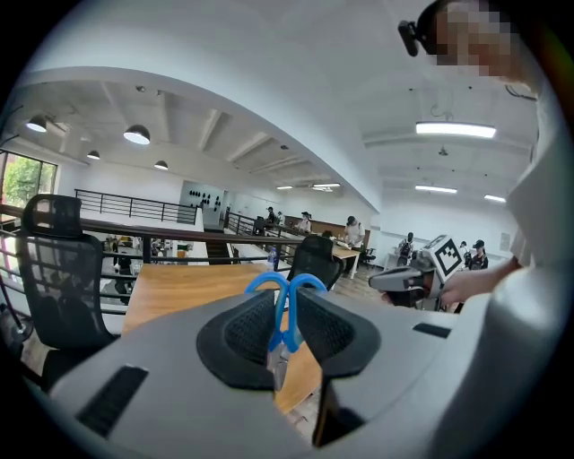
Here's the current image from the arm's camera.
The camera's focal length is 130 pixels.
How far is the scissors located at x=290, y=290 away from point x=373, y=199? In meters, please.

4.72 m

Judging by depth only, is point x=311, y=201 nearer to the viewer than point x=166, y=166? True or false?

False

